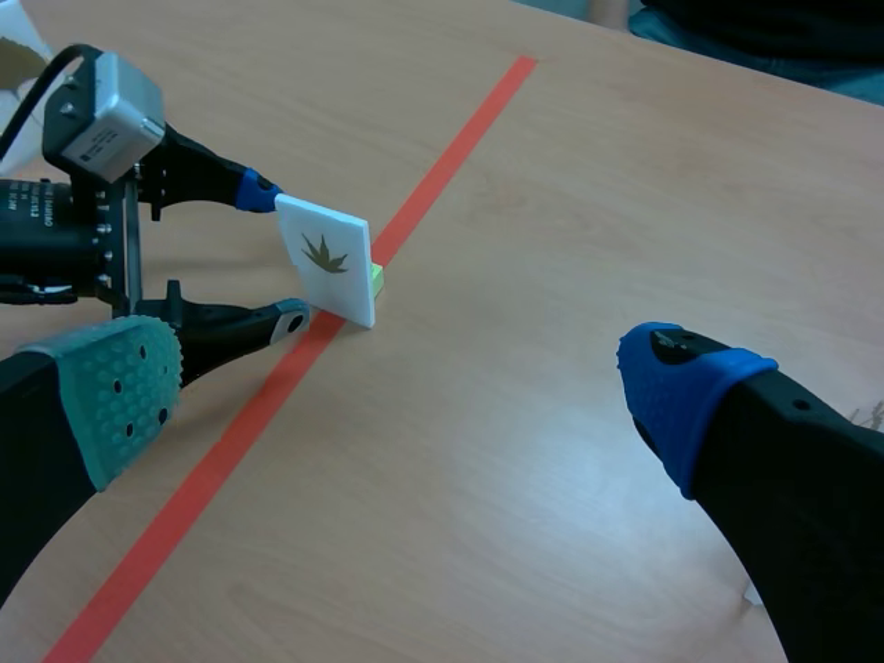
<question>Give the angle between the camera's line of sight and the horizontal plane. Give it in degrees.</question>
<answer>58°</answer>
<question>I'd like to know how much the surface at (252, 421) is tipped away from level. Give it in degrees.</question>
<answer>0°</answer>
